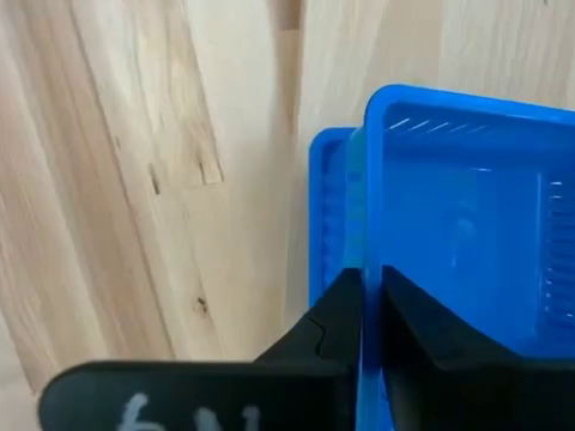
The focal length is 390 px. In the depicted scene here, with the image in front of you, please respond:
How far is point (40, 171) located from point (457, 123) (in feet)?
0.700

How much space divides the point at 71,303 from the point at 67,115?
0.347ft

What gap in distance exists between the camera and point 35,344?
234mm

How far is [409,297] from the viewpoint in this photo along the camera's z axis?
8.1 cm

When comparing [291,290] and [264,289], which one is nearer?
[291,290]

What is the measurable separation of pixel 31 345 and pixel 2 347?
0.014 meters

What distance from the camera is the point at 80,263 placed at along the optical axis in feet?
0.761

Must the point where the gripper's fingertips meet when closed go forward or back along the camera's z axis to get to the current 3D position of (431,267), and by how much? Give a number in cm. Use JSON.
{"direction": "forward", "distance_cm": 7.7}

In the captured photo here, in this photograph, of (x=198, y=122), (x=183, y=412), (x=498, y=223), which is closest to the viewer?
(x=183, y=412)

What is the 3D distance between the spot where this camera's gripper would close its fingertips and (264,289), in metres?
0.151

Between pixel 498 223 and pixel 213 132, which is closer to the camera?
pixel 498 223

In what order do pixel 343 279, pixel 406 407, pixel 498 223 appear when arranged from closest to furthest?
pixel 406 407 → pixel 343 279 → pixel 498 223

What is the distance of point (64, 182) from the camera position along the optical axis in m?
0.224

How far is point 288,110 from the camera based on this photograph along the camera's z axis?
0.237 metres

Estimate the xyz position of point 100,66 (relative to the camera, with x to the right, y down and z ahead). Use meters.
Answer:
(-0.100, -0.081, 0.218)

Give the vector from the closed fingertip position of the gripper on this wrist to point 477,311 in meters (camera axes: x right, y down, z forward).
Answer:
(0.077, 0.031, 0.083)

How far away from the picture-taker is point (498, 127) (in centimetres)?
12.5

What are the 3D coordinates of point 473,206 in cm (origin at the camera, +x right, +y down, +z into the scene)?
(9.6, -0.5, 18.8)

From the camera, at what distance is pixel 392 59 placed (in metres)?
0.197

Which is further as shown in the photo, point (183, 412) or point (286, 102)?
point (286, 102)

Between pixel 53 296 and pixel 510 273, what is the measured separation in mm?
255

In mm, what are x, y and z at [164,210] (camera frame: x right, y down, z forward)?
(-71, -3, 235)

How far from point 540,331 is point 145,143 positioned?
245 mm

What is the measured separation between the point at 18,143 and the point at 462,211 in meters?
0.235

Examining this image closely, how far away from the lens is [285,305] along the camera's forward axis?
21.3 centimetres

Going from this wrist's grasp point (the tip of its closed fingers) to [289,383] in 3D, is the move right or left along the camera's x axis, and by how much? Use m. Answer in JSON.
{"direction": "left", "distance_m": 0.022}

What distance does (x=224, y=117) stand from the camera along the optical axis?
9.14 inches
